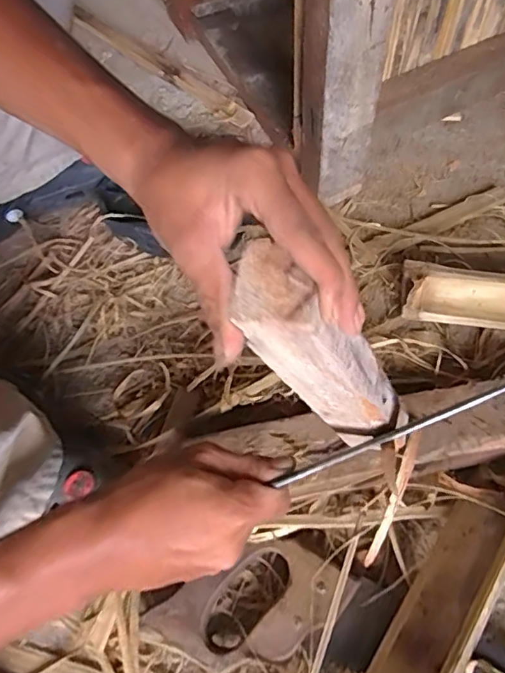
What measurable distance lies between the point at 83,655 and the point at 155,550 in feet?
0.619

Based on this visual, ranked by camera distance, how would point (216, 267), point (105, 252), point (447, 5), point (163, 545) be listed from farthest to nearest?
point (105, 252), point (447, 5), point (163, 545), point (216, 267)

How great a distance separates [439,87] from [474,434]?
361 mm

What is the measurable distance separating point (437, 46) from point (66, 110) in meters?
0.418

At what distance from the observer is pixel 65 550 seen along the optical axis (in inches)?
13.44

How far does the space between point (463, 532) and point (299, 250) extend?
0.320m

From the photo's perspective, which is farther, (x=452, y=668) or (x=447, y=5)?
(x=447, y=5)

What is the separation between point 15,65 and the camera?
0.281 meters

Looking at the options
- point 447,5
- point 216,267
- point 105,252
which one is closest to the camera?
point 216,267

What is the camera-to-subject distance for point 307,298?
0.239m

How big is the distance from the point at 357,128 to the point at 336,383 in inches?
11.19

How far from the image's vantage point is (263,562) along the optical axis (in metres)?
0.496

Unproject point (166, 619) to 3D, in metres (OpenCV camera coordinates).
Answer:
(-0.053, 0.197, 0.472)

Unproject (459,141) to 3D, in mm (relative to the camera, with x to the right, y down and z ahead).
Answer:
(269, -252, 591)

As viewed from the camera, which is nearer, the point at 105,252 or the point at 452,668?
the point at 452,668

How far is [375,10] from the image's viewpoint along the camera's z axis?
33.6 centimetres

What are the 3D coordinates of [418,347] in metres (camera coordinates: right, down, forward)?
(0.161, 0.007, 0.487)

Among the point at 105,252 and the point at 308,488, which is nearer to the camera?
the point at 308,488

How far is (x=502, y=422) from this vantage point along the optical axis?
42.3 cm

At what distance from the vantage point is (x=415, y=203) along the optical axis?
55.7 centimetres

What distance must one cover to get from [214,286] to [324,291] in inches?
2.19

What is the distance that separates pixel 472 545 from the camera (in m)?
0.435

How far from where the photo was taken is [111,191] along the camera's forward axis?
0.604 meters
